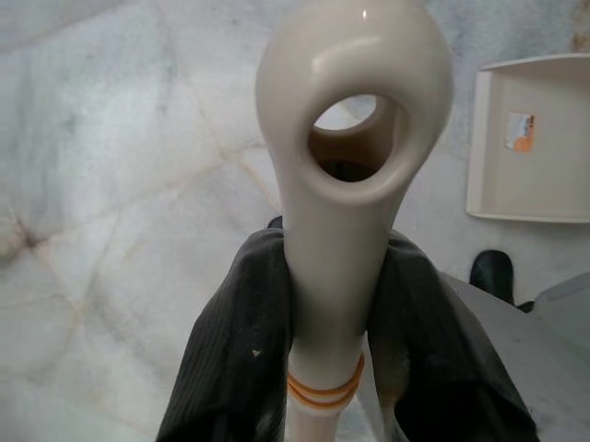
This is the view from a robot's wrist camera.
Prompt: What's the range from the camera to the surface at [124, 203]?
a) 41 centimeters
b) 64 centimeters
Response: b

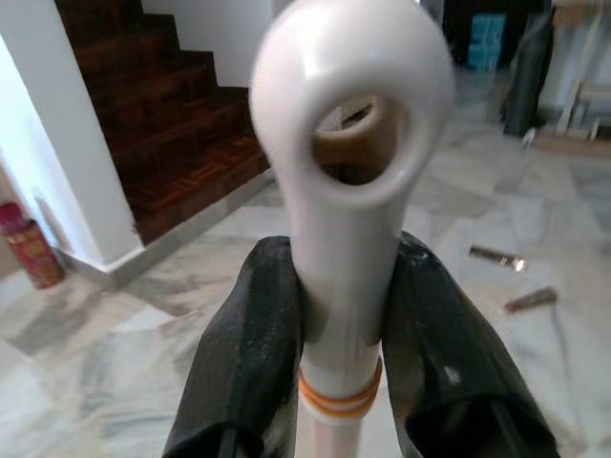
Prompt: What's the range from the camera to the surface at [356, 391]?
a) 21 centimeters
b) 10 centimeters
Response: b

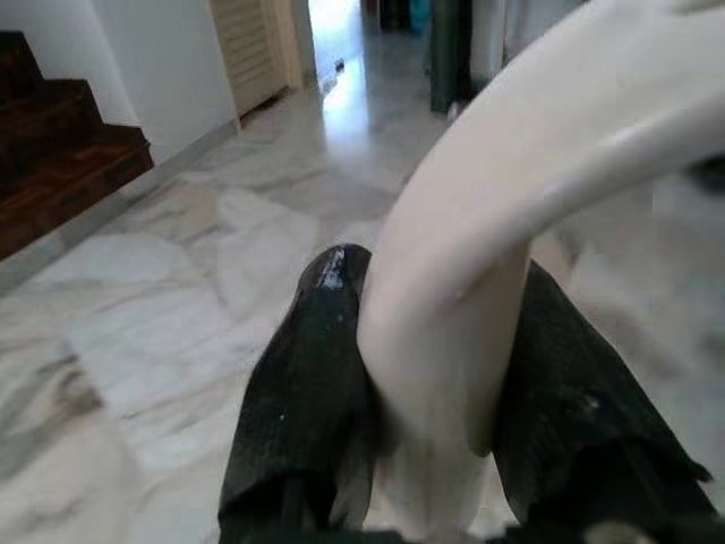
Prompt: What's the range from the camera to the surface at [135, 485]?
a) 42 centimeters
b) 87 centimeters
c) 180 centimeters
d) 372 centimeters
Response: b

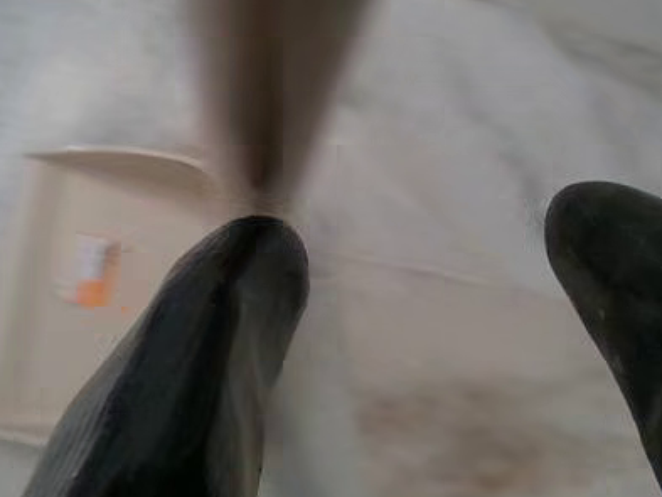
Prompt: What's the range from the camera to the surface at [411, 46]?
a) 77 centimeters
b) 114 centimeters
c) 52 centimeters
d) 35 centimeters
Response: a

